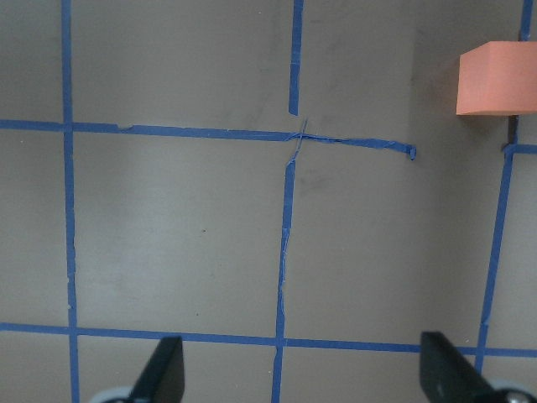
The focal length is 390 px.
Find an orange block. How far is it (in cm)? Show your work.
Pixel: (498, 70)
Opposite edges: (496, 41), (496, 114)
Span in pixels = 114 - 41 = 73 px
Physical span ≈ 6.5 cm
Depth = focal length * physical span / span in pixels = 390 * 6.5 / 73 = 34.7 cm
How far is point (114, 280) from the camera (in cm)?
44.9
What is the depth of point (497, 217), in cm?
43.3
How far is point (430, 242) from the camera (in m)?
0.44
